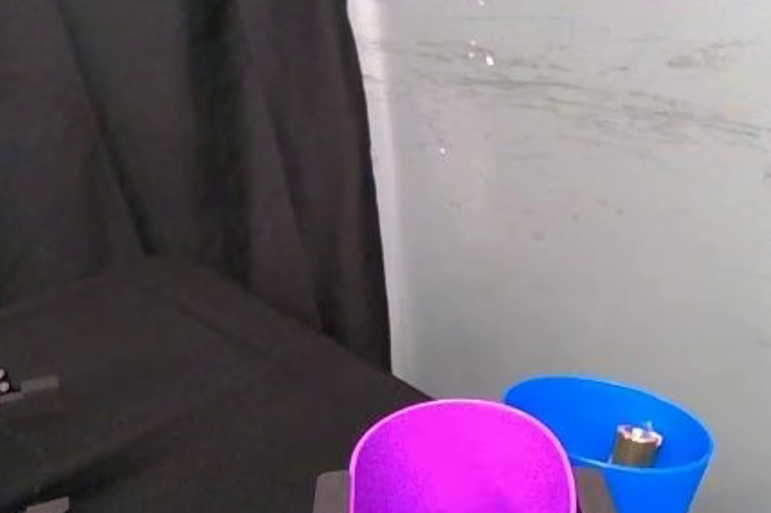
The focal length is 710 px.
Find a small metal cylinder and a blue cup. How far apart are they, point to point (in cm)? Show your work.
Small metal cylinder: pixel (634, 445), depth ≈ 28.6 cm
Blue cup: pixel (582, 411), depth ≈ 31.3 cm
Difference in the image plane ≈ 1.7 cm
Depth difference = 31.3 − 28.6 = 2.7 cm
Total distance = √(difference in the image plane² + depth difference²) = √(1.7² + 2.7²) = 3.2 cm
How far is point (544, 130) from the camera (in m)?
0.732
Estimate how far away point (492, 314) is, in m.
0.903
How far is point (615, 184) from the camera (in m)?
0.691
